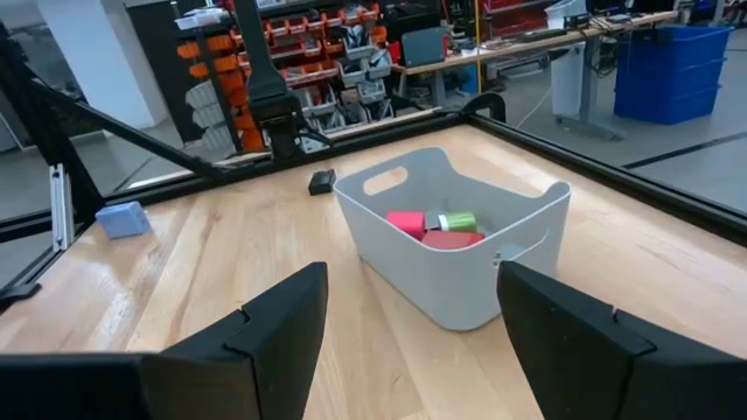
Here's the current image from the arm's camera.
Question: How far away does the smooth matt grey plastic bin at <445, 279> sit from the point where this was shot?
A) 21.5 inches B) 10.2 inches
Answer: B

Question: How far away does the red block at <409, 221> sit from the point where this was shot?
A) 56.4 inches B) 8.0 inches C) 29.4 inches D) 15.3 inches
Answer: D

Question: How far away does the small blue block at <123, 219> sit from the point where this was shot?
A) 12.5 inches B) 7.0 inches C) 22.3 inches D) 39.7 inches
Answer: C

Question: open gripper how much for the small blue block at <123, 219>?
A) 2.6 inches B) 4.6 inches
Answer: A

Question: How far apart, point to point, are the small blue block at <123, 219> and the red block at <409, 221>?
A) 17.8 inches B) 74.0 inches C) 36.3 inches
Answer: A

